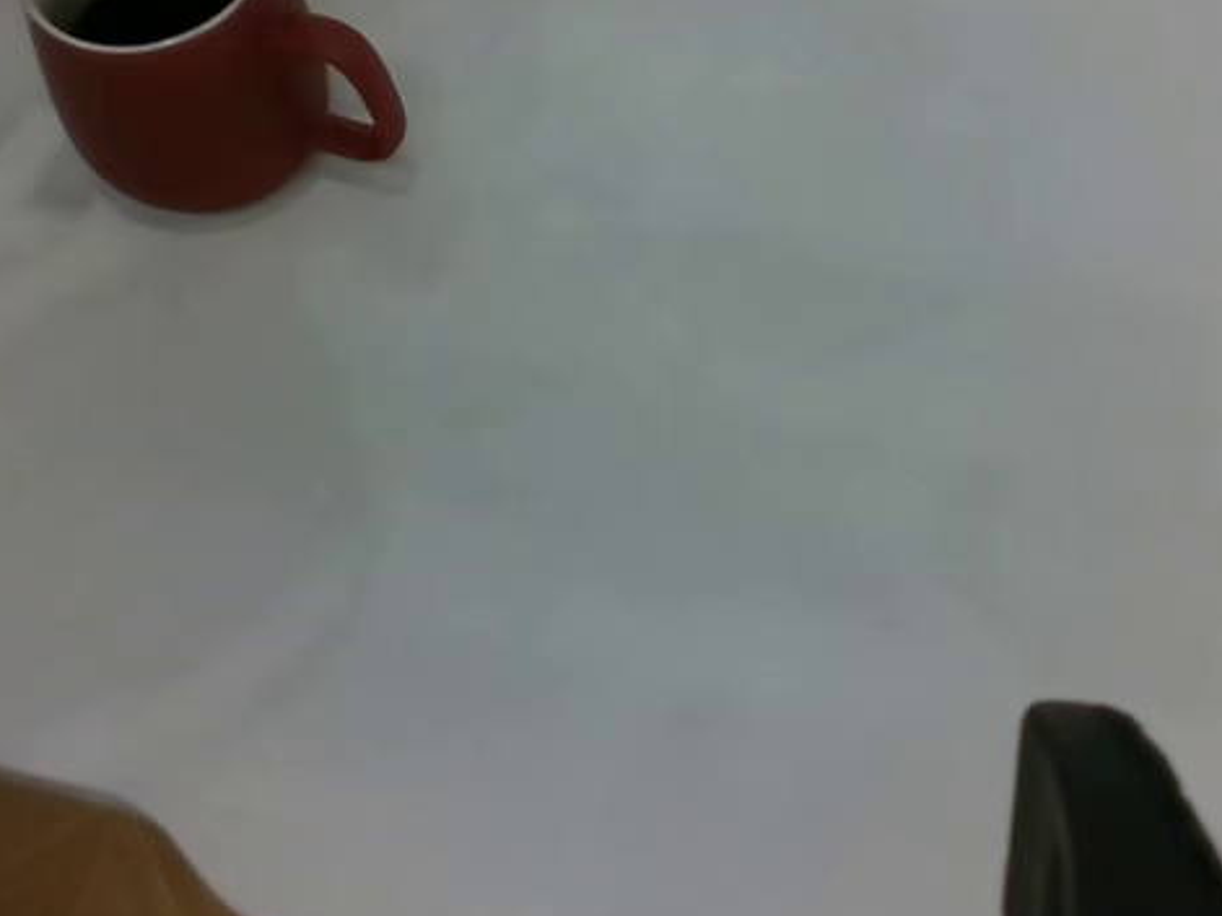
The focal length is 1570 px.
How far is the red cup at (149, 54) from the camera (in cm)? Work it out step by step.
Real size ≈ 8.7 cm
Edges: (51, 88), (304, 3)
Apparent size = √((304 − 51)² + (88 − 3)²) = 267 px
Distance = focal length × real size ÷ apparent size = 1570 × 8.7 ÷ 267 = 51.2 cm
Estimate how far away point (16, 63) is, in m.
0.609
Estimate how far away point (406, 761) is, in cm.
47.2
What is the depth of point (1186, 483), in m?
0.518
